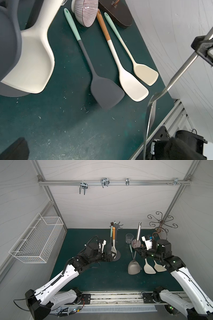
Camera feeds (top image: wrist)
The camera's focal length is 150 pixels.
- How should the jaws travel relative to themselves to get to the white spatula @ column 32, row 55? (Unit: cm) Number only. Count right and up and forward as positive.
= [-9.5, 0.4, 12.9]
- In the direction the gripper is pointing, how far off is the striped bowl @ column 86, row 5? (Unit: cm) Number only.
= 39.6
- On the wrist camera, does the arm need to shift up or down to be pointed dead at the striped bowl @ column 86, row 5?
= up
